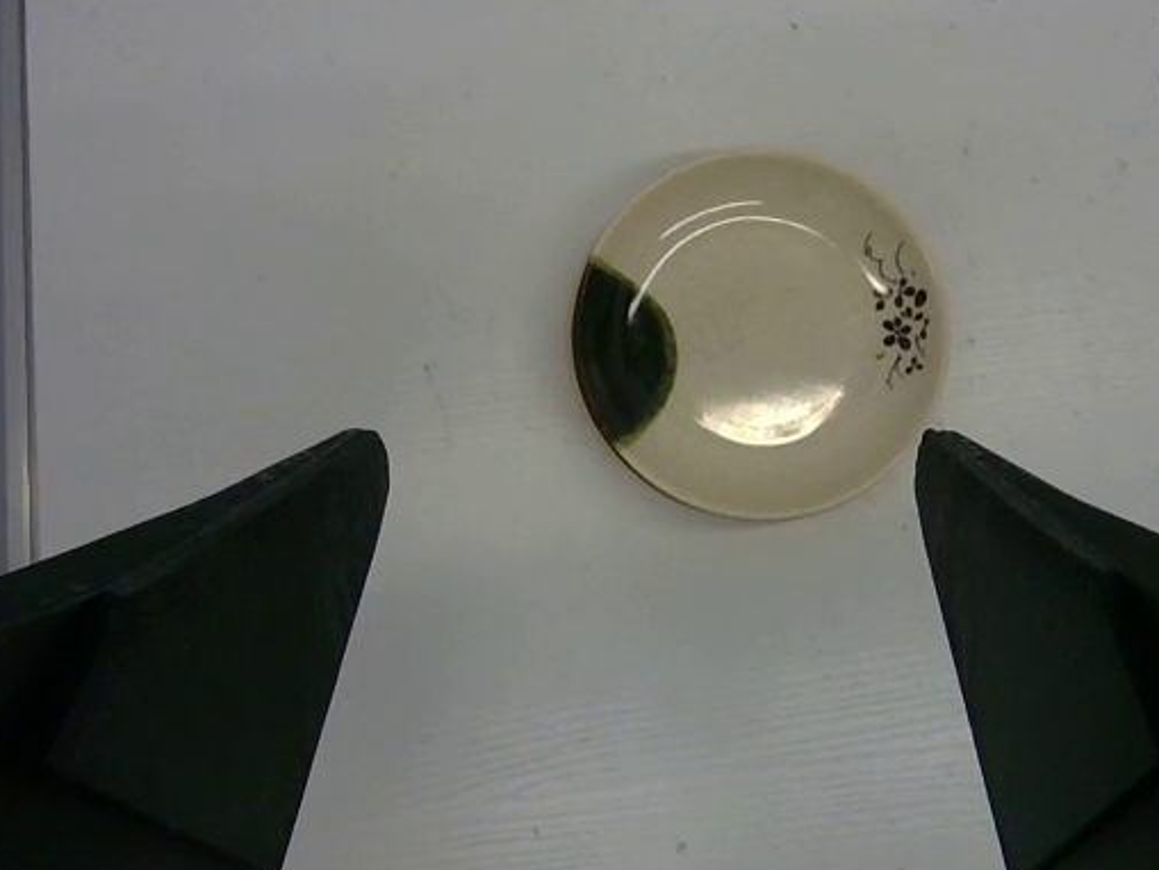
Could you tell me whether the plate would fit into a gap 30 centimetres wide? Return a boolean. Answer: true
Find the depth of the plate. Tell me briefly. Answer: 38.1 centimetres or so.
